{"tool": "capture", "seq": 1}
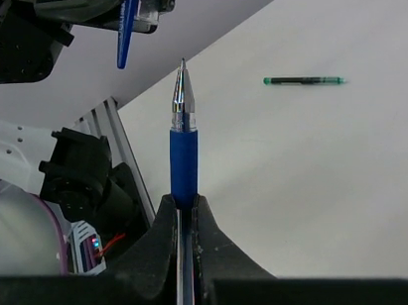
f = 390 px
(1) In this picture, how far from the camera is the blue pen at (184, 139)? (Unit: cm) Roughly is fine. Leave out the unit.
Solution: 14
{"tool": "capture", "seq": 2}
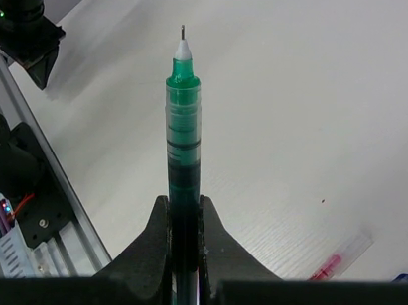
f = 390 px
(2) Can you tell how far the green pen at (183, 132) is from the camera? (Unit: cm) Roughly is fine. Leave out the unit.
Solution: 11
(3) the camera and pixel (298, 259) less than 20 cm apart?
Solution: No
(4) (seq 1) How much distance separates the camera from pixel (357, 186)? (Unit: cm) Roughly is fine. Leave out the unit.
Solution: 41
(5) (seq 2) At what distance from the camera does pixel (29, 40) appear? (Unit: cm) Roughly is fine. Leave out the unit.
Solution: 50
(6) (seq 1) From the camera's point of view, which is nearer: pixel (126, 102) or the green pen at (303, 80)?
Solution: green pen at (303, 80)
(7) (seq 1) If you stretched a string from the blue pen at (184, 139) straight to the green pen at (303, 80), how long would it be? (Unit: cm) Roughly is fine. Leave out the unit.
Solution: 43
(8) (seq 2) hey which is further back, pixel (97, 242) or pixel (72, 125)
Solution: pixel (72, 125)
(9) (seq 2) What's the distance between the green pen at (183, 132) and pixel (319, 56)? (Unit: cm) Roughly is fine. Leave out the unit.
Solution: 37
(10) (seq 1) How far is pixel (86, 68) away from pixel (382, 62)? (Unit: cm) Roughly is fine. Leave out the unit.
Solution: 50
